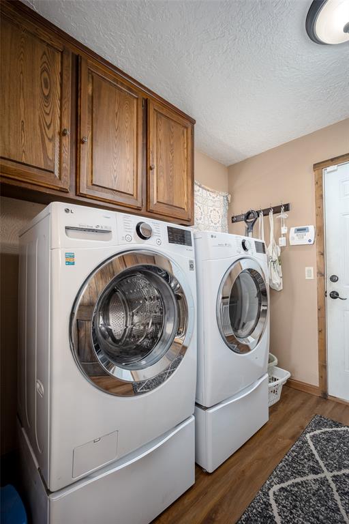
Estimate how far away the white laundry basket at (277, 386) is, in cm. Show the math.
Edges: (285, 370), (269, 407)
Actual size ≈ 36.0 cm
Apparent size = √((285 - 269)² + (407 - 370)²) = 40 px
Focal length ≈ 240 px
Depth = focal length × actual size / apparent size = 240 × 36.0 / 40 = 216.0 cm
